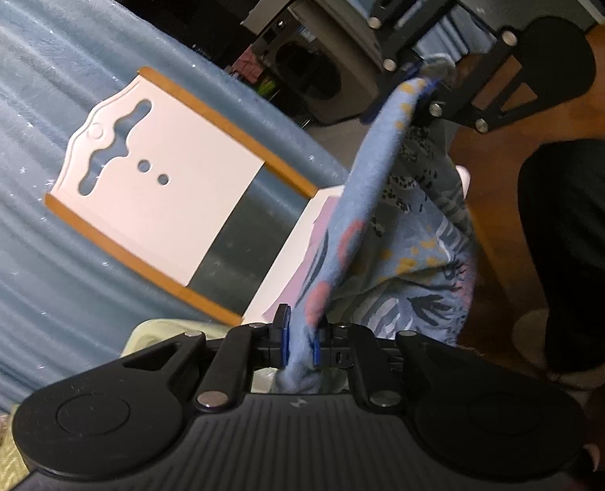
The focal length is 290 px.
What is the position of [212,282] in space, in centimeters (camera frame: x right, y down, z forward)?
(-26.1, 10.6, 81.6)

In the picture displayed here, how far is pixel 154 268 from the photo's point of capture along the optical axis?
0.52 metres

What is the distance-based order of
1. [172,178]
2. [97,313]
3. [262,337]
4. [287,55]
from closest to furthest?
[262,337], [172,178], [97,313], [287,55]

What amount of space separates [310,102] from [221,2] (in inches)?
41.63

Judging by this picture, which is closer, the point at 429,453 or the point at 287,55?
the point at 429,453

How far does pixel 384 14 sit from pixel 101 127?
54.8 cm

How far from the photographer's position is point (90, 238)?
44.1 centimetres

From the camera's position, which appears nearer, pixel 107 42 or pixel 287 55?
pixel 107 42

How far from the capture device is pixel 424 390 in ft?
0.21

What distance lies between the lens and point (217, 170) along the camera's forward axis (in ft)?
1.90

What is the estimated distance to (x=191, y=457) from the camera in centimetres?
4.1

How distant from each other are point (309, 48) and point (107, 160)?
4.518 feet

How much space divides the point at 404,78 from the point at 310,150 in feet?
2.75

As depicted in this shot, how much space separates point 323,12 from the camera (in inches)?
46.86

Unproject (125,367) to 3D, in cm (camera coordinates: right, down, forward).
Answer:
(-4.9, 3.4, 6.5)

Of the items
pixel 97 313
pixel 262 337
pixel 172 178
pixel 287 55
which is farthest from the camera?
pixel 287 55

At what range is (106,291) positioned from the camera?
68.5 cm

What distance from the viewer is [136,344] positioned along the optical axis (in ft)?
2.04

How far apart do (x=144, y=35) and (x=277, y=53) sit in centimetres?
102.3

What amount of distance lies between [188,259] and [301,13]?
1392mm

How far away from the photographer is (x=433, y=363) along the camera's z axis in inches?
2.81

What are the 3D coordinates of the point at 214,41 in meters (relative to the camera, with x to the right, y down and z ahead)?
(-0.681, -1.579, 1.785)

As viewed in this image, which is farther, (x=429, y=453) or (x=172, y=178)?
(x=172, y=178)
